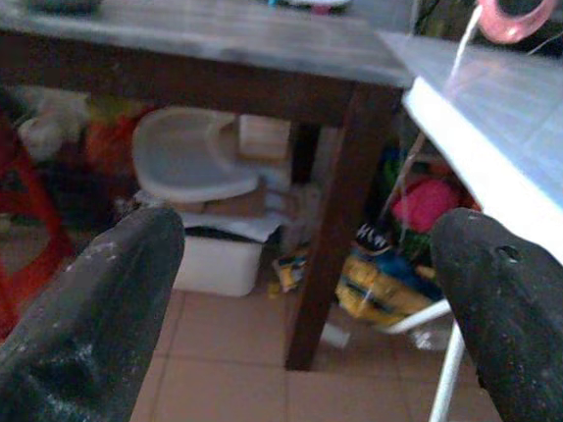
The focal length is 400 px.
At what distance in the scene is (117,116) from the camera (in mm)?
1075

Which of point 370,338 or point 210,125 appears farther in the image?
point 210,125

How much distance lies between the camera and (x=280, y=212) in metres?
0.971

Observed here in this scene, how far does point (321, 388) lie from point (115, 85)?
0.741 m

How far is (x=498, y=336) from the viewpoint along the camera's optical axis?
0.072m

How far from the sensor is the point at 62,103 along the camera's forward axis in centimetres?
106.8

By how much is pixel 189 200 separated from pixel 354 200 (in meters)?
0.452

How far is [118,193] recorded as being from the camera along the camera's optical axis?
1.127 metres

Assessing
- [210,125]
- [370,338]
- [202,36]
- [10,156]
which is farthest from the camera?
[210,125]

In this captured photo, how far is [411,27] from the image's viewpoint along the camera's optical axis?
102.9cm

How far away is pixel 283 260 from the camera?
104.8 cm

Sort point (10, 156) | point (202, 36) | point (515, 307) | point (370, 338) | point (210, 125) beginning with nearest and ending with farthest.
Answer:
point (515, 307), point (202, 36), point (10, 156), point (370, 338), point (210, 125)

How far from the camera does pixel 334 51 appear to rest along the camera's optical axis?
1.779 feet

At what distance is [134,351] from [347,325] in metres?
1.020

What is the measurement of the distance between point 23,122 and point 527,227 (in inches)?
45.46

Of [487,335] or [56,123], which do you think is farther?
[56,123]

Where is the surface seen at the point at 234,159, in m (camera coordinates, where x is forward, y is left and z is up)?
(1.057, 0.124, 0.136)

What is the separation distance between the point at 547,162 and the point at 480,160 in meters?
0.049

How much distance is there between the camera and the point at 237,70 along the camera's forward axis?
50.9 centimetres

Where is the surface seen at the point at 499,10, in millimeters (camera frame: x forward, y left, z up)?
(727, -400, 368)

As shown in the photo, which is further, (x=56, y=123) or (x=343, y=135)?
(x=56, y=123)

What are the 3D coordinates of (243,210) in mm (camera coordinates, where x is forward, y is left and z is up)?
(949, 90, 1)

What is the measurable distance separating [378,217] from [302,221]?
216mm
